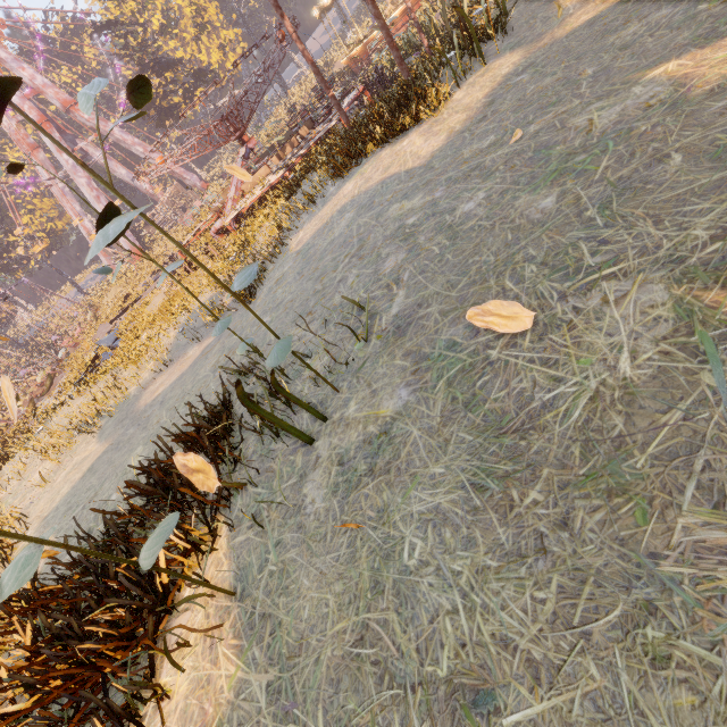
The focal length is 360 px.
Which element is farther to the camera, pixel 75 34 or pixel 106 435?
pixel 75 34

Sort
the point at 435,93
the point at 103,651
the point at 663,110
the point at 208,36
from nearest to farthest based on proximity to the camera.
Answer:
the point at 103,651 < the point at 663,110 < the point at 435,93 < the point at 208,36

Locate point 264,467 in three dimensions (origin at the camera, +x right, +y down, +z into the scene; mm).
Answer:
(-802, 839, 2934)

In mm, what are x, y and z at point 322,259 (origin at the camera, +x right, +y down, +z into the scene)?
(-636, -1594, 5574)

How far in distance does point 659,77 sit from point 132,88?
156 inches

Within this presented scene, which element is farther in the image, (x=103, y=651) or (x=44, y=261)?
(x=44, y=261)

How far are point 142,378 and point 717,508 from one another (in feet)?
32.7

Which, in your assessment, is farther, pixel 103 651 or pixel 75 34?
pixel 75 34

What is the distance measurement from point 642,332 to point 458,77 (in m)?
7.39

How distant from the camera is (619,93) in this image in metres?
3.26

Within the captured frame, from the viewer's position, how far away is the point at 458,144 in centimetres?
498

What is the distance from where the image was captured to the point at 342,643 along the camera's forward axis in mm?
1697

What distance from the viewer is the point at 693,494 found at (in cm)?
129

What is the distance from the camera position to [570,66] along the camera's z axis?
14.4 ft

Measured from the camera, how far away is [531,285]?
2.40 m

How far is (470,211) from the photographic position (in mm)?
3525

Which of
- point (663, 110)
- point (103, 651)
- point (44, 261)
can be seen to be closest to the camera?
point (103, 651)

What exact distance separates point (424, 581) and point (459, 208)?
133 inches

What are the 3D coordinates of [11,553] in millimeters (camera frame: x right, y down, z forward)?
(-5214, 2822, 5391)

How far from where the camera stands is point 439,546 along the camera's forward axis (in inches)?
67.2

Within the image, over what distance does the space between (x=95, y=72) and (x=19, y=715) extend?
9039 centimetres

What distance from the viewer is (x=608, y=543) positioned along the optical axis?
1349 millimetres

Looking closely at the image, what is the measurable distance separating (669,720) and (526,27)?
355 inches
